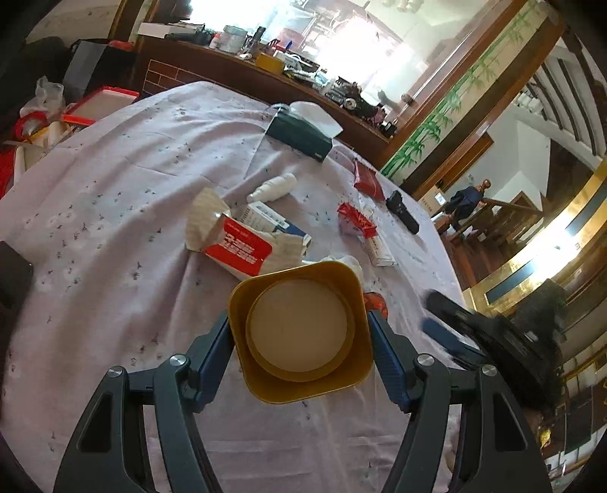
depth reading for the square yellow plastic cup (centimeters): 11.0
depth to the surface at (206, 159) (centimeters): 30.8
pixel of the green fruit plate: no green fruit plate in view
